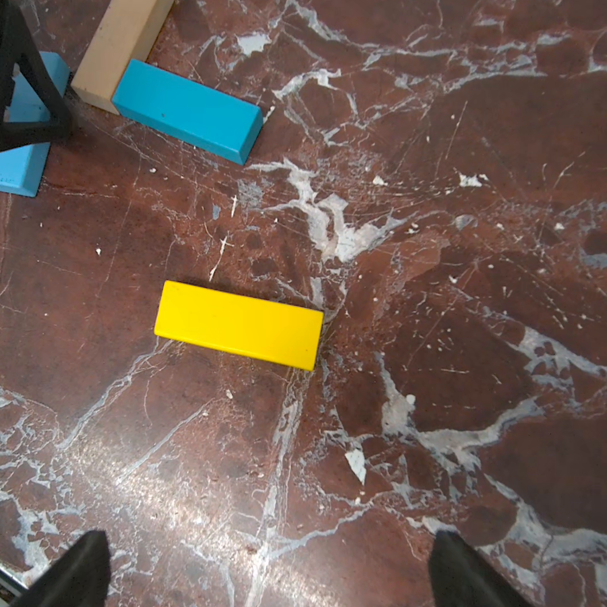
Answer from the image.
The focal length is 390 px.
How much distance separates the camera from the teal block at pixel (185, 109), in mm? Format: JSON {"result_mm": 232}
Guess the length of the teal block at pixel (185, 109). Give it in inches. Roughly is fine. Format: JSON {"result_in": 4}
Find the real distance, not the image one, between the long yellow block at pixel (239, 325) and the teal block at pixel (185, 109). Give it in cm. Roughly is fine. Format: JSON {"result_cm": 13}
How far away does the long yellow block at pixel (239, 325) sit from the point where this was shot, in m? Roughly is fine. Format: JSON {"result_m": 0.21}
